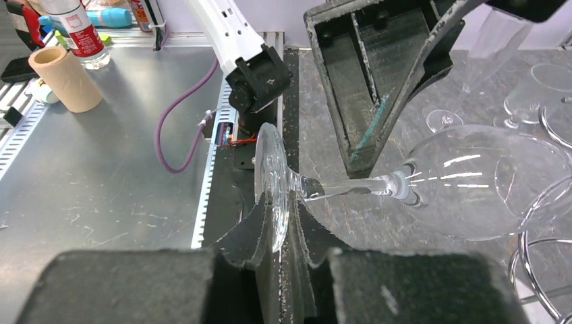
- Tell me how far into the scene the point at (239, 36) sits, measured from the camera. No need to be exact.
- 16 inches
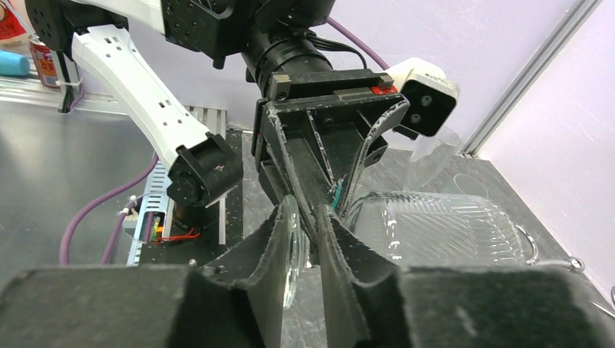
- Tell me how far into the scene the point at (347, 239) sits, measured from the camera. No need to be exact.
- 4 inches
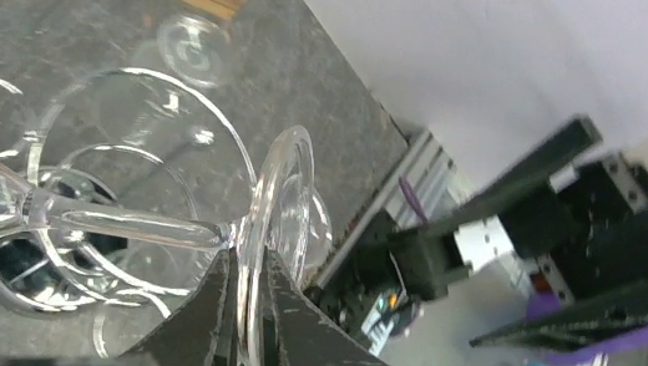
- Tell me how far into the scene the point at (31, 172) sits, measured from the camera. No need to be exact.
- 19 inches
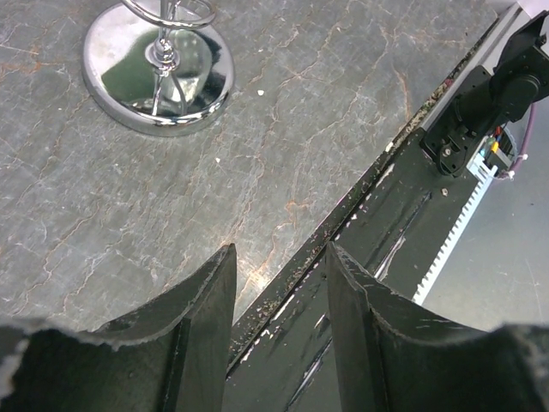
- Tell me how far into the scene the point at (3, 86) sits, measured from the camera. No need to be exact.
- 13 inches
